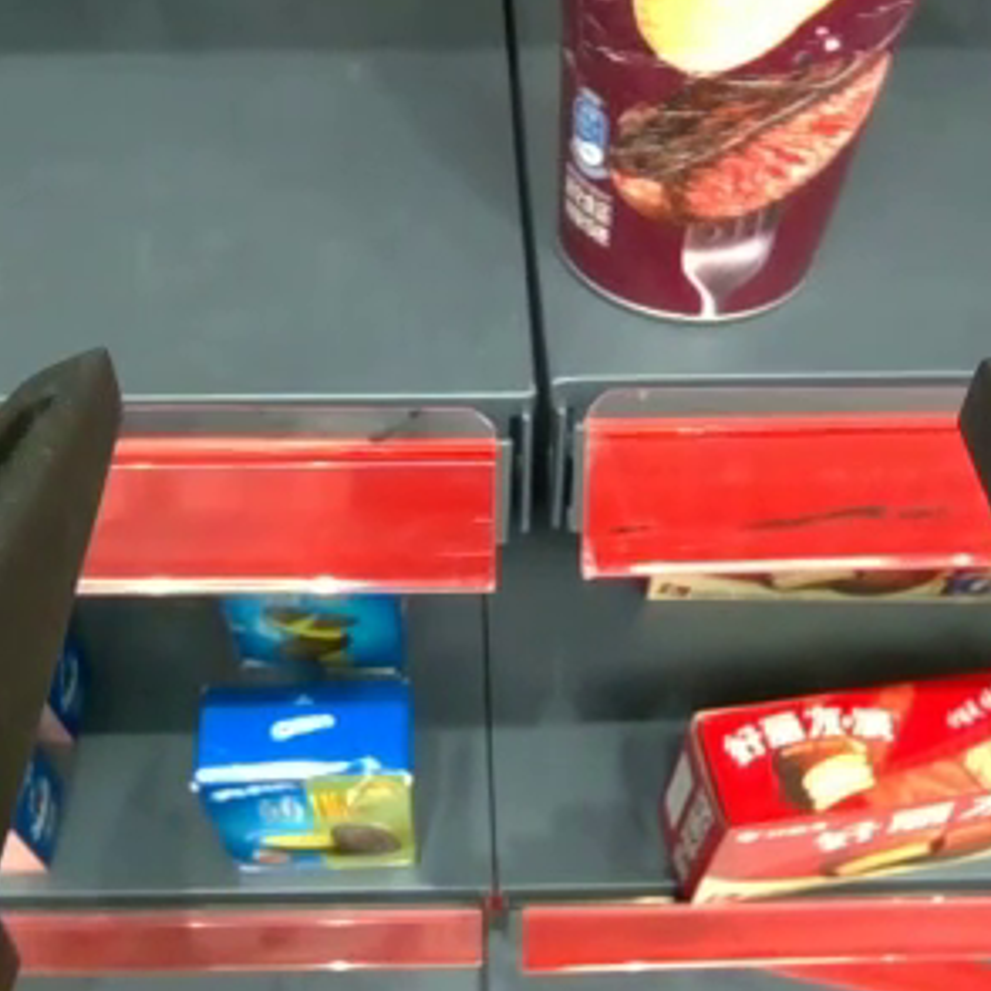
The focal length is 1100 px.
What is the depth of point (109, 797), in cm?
55.5
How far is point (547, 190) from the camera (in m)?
0.282
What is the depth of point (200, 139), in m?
0.301
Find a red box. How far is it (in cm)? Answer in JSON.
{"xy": [847, 783], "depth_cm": 47.4}
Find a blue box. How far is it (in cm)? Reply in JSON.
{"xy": [298, 780], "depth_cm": 45.6}
